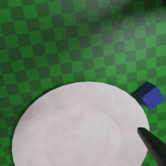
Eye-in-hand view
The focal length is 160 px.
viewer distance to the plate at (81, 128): 31.6 cm
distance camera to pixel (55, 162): 32.9 cm
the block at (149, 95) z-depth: 28.8 cm
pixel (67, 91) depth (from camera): 28.0 cm
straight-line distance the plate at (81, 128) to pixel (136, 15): 22.4 cm
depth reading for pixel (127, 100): 30.3 cm
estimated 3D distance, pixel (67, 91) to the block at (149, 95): 14.2 cm
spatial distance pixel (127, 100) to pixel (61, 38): 15.9 cm
